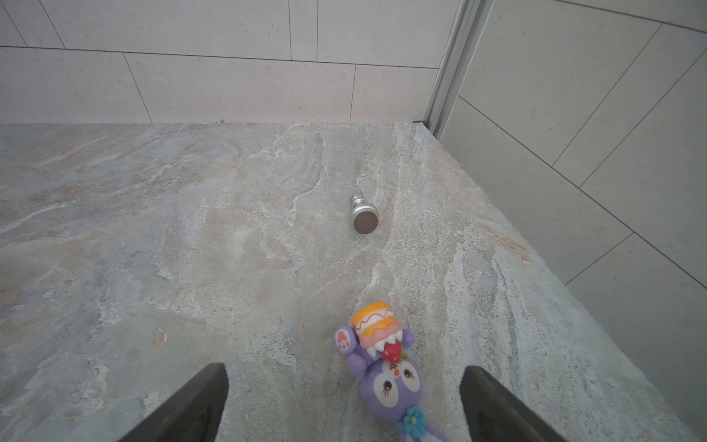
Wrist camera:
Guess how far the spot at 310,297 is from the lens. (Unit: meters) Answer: Approx. 0.200 m
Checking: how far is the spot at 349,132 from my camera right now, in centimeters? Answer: Approx. 38.5 cm
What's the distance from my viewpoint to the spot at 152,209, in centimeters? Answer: Approx. 24.4 cm
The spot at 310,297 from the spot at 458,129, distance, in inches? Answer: Approx. 15.4 in
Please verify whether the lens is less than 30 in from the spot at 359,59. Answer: Yep
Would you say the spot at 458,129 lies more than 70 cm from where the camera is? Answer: Nope
